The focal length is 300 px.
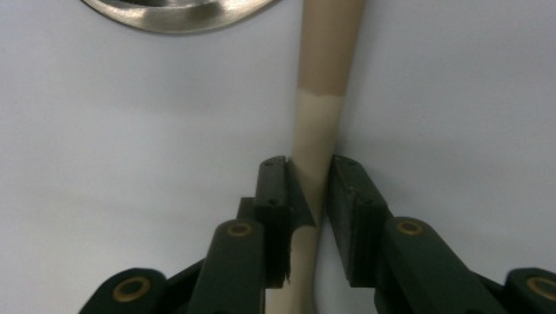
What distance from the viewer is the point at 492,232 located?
11.2cm

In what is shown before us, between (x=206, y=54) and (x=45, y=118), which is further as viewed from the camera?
(x=45, y=118)

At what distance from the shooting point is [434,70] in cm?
10.6

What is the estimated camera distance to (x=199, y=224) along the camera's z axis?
0.135 meters

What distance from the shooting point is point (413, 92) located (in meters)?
0.109

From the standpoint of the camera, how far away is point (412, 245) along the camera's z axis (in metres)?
0.062

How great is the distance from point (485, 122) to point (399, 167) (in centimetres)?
3.3

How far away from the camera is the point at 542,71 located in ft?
0.329

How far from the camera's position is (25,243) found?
160 millimetres

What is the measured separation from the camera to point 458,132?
0.109 m

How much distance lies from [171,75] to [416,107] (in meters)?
0.098

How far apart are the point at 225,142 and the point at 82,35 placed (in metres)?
0.079

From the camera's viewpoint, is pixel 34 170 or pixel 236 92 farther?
pixel 34 170

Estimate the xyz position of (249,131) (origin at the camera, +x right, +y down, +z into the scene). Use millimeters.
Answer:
(-12, -10, 124)

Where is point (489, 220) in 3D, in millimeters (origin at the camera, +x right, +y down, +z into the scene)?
(80, 24, 111)

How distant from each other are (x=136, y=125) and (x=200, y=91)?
0.035 metres
